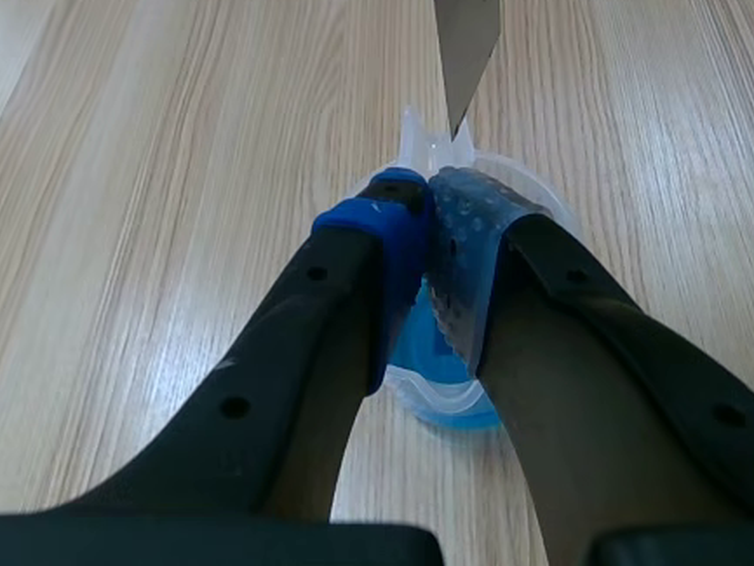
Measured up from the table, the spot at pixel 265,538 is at 24.9 cm.
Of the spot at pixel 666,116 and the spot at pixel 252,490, the spot at pixel 666,116 is lower.
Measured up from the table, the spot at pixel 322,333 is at 22.4 cm.
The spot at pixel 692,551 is 24.3 cm above the table.
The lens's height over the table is 29.3 cm.
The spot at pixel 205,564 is 25.0 cm above the table.
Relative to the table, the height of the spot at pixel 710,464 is 22.9 cm.
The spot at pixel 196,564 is 25.0 cm above the table.
